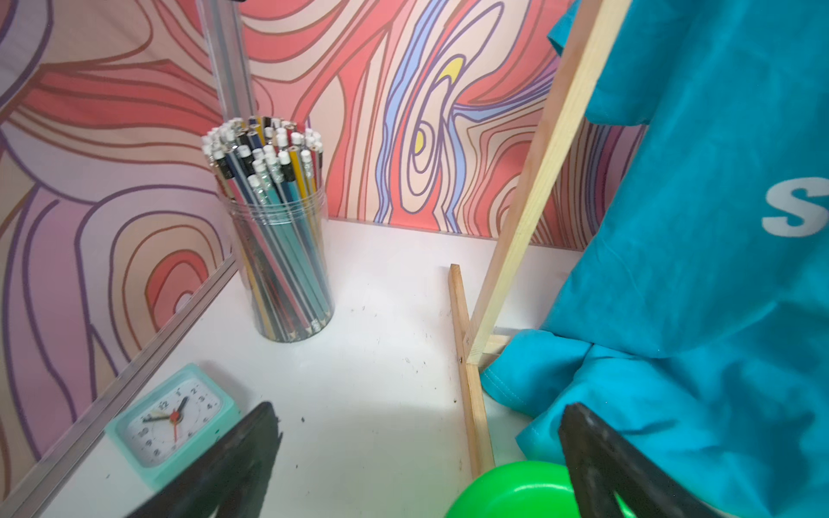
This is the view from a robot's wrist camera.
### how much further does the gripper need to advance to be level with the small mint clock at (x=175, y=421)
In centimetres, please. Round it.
Roughly 7 cm.

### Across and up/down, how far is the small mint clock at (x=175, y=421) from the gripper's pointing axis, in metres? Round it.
0.17 m left / 0.11 m down.

